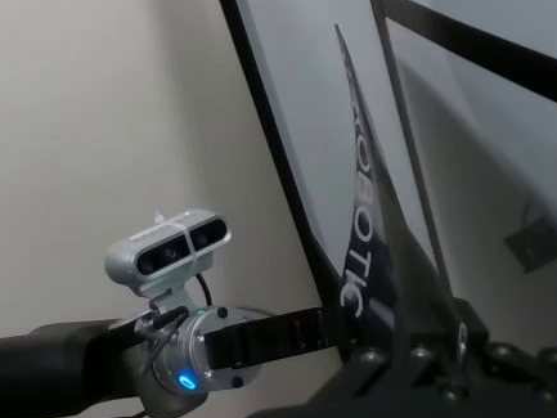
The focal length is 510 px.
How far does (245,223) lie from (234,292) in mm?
118

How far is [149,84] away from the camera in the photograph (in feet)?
2.370

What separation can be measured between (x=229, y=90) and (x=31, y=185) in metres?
0.334

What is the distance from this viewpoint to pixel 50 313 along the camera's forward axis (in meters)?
0.789

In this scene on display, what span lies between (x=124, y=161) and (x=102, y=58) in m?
0.153

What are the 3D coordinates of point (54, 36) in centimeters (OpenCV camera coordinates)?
(-32.3, -24.9, 69.4)

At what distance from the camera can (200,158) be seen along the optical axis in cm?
75.6

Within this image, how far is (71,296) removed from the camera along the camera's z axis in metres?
0.786

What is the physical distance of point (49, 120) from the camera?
2.361 ft

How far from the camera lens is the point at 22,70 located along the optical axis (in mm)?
700

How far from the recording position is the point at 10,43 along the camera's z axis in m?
0.691

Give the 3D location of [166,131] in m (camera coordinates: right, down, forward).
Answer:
(-0.167, -0.115, 0.741)

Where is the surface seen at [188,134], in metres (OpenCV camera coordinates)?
(-0.135, -0.111, 0.745)

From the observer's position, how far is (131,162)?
29.36 inches

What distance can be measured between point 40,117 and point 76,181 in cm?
10.9

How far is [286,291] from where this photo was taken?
82.5cm

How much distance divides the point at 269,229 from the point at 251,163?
10.8 centimetres

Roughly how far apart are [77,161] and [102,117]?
0.251ft
